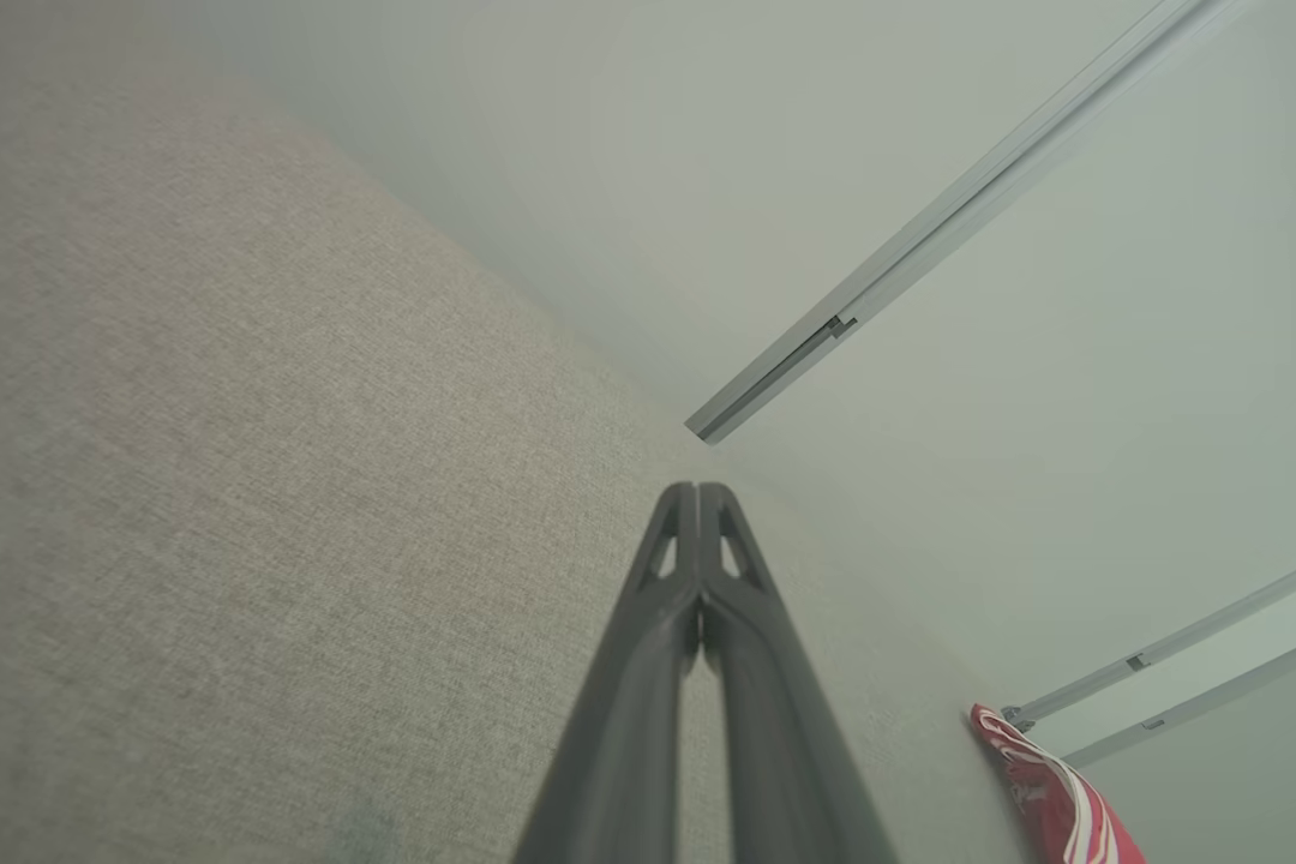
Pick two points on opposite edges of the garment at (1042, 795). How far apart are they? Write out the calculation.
Physical span: about 5.9 cm
Edge pixels: (1020, 811), (1078, 772)
Span in pixels = sqrt((1078 - 1020)^2 + (811 - 772)^2) = 70 px
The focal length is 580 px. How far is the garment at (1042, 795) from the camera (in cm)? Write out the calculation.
Distance from the camera = focal length * physical span / span in pixels = 580 * 5.9 / 70 = 48.9 cm
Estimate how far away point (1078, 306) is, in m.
0.765
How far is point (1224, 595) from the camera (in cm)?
109.0
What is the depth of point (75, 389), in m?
0.156
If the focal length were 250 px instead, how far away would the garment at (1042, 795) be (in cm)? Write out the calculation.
Distance from the camera = focal length * physical span / span in pixels = 250 * 5.9 / 70 = 21.1 cm
